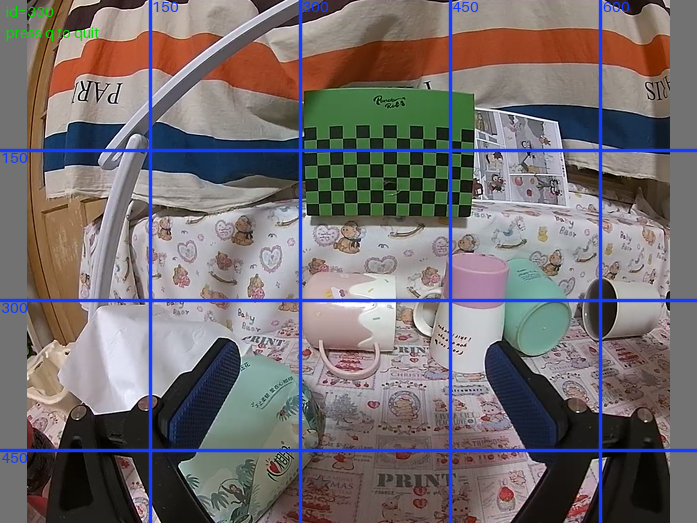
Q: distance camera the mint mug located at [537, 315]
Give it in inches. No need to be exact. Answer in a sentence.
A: The mint mug located at [537, 315] lies at roughly 10 inches from the camera.
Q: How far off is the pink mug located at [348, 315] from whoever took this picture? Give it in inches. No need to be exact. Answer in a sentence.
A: The camera depth at the pink mug located at [348, 315] is 11 inches.
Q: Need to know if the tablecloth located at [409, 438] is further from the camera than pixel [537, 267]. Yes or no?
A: no
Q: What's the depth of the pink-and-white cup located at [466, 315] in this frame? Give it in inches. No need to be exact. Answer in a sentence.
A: The pink-and-white cup located at [466, 315] lies at roughly 10 inches from the camera.
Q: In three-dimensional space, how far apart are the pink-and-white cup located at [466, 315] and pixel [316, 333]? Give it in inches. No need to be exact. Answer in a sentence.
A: From the pink-and-white cup located at [466, 315] to pixel [316, 333] it is 6 inches.
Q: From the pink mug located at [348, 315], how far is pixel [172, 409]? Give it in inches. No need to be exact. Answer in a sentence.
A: The vector from the pink mug located at [348, 315] to pixel [172, 409] has a length of 8 inches.
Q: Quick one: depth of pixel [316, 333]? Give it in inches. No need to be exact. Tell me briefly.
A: The range from the camera to pixel [316, 333] is 11 inches.
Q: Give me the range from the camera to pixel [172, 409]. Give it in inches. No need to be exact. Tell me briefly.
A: Pixel [172, 409] lies at roughly 3 inches from the camera.
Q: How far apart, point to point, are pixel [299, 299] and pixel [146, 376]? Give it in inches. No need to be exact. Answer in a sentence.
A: Measured point to point, pixel [299, 299] and pixel [146, 376] are 9 inches apart.
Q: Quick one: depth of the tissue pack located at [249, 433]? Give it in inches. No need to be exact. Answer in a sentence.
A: The tissue pack located at [249, 433] appears at a camera distance of 6 inches.
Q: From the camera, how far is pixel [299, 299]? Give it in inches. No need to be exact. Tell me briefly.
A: The distance from the camera to pixel [299, 299] is 13 inches.
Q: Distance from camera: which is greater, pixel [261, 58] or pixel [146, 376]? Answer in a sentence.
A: Out of pixel [261, 58] and pixel [146, 376], the one further from the camera is pixel [261, 58].
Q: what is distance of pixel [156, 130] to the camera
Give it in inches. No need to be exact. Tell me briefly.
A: In camera coordinates, pixel [156, 130] has a depth of 11 inches.
